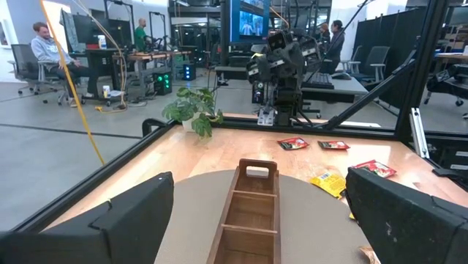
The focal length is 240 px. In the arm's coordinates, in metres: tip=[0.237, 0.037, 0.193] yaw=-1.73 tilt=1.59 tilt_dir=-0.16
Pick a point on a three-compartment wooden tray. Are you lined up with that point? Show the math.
Three-compartment wooden tray: pixel (248, 213)
Where the gripper would land if lowered vertically: below the picture
Offset right in the picture ≈ 0.013 m
Offset up in the picture ≈ 0.218 m
Picture right, in the arm's axes = (cos(yaw), sin(yaw)) = (cos(-1.73), sin(-1.73)) = (-0.159, -0.987)
Picture up, in the arm's axes = (-sin(yaw), cos(yaw)) = (0.987, -0.159)
Move = offset right × picture right + offset up × picture up = 0.013 × (-0.159, -0.987) + 0.218 × (0.987, -0.159) = (0.213, -0.047) m
New position = tip + move = (0.237, 0.037) + (0.213, -0.047) = (0.450, -0.010) m
Distance to move = √(0.213² + (-0.047)²) = 0.218 m
Lined up (within 0.02 m)? 0.218 ≥ 0.02, so no
